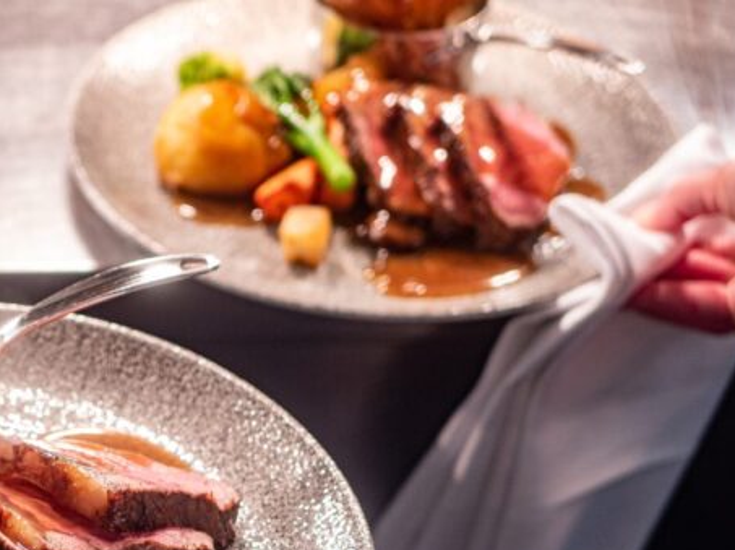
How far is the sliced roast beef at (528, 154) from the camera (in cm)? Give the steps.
Edges: (509, 101), (549, 200)
Real size ≈ 4.4 cm
Size in pixels = √((549 - 509)² + (200 - 101)²) = 107 px
Focal length ≈ 2400 px
Distance = focal length × real size / size in pixels = 2400 × 4.4 / 107 = 98.7 cm
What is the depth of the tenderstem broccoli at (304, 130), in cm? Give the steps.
Edges: (269, 67), (352, 191)
Real size ≈ 6.3 cm
Size in pixels = √((352 - 269)² + (191 - 67)²) = 149 px
Distance = focal length × real size / size in pixels = 2400 × 6.3 / 149 = 101.5 cm
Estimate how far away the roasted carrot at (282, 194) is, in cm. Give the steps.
Edges: (252, 214), (319, 172)
Real size ≈ 3.2 cm
Size in pixels = √((319 - 252)² + (214 - 172)²) = 79 px
Distance = focal length × real size / size in pixels = 2400 × 3.2 / 79 = 97.2 cm
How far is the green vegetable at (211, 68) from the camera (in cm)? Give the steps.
Edges: (176, 79), (244, 70)
Real size ≈ 2.9 cm
Size in pixels = √((244 - 176)² + (79 - 70)²) = 69 px
Distance = focal length × real size / size in pixels = 2400 × 2.9 / 69 = 100.9 cm
